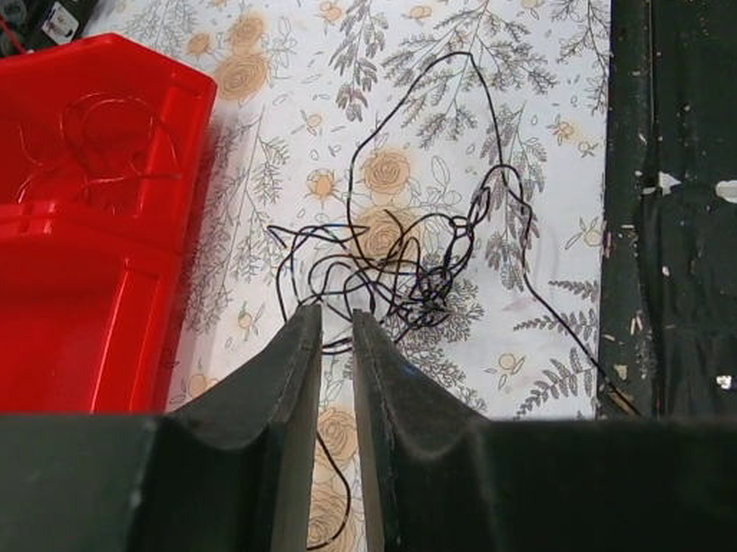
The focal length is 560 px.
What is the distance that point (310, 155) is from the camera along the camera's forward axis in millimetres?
339

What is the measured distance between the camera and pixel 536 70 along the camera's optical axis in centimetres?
31.7

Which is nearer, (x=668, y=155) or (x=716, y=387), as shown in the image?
(x=716, y=387)

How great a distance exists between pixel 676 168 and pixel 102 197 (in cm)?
34.0

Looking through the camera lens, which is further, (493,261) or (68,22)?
(68,22)

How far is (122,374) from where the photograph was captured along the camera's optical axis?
270 millimetres

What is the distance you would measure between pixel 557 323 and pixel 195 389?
0.188 metres

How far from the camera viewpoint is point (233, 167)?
1.154 feet

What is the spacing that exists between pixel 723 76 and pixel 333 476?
0.917 ft

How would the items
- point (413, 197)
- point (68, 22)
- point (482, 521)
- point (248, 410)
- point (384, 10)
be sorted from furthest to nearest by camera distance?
point (68, 22) > point (384, 10) > point (413, 197) > point (248, 410) > point (482, 521)

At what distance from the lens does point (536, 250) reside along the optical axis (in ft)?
0.916

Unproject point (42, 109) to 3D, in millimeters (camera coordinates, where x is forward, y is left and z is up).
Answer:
(360, 218, 111)

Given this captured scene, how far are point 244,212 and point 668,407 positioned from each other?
24.0 cm

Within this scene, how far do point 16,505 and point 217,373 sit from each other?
0.281m

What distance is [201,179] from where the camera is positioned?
13.97 inches

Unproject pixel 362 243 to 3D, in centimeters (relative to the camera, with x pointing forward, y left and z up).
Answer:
(30.6, 0.4, 1.8)

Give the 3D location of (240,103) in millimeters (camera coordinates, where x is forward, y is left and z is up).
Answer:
(371, 86, 116)

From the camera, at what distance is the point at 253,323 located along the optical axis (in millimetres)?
306

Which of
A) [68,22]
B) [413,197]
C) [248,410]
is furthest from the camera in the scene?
[68,22]

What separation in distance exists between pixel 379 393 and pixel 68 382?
0.971 ft

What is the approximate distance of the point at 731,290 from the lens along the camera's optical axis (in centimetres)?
25.3

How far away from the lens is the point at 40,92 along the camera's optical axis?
0.345 meters

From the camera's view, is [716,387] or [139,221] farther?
[139,221]
